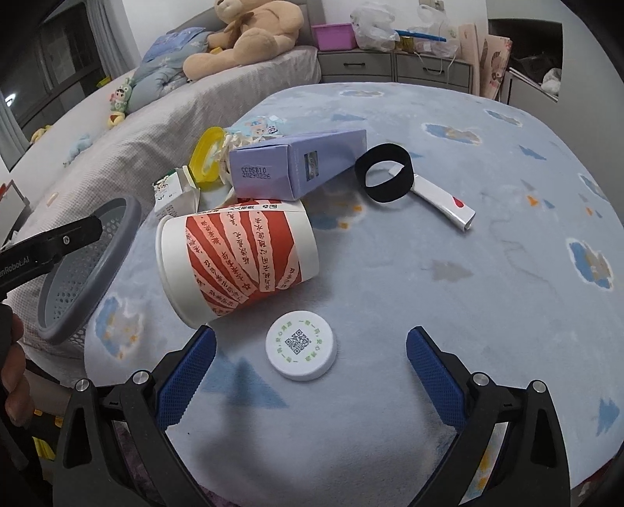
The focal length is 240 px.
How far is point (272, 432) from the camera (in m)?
0.10
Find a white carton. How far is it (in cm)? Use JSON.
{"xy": [176, 194], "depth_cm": 20.8}
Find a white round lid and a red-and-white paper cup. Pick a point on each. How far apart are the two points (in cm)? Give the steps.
White round lid: pixel (302, 349), depth ~ 12.3 cm
Red-and-white paper cup: pixel (222, 259), depth ~ 11.0 cm
Offset across the image ~ 6.1 cm
Depth offset = 12.3 - 11.0 = 1.3 cm
Straight-line distance = sqrt(offset across the image**2 + depth offset**2) = sqrt(6.1**2 + 1.3**2) = 6.2 cm
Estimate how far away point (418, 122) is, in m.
0.28
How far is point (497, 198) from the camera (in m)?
0.17
